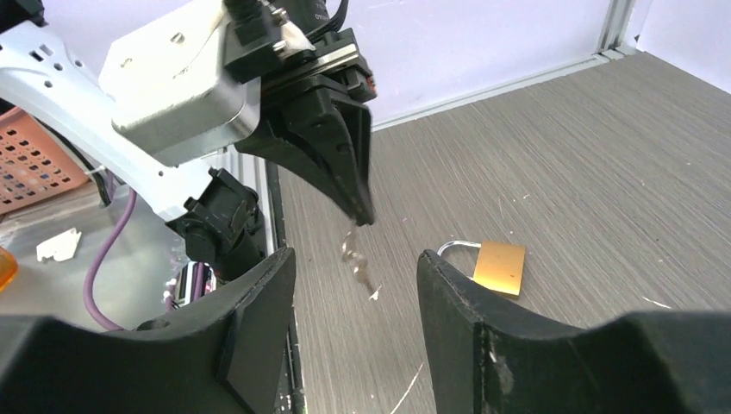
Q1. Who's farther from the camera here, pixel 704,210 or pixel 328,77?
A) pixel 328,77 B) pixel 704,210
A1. B

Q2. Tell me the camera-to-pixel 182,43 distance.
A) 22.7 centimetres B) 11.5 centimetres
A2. B

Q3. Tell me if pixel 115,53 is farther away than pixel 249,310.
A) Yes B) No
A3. A

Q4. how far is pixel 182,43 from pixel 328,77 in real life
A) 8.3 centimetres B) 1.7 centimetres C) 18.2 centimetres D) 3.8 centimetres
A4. A

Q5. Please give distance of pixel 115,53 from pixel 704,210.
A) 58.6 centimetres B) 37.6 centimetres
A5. A

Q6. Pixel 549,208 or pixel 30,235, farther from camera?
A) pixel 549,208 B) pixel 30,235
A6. B

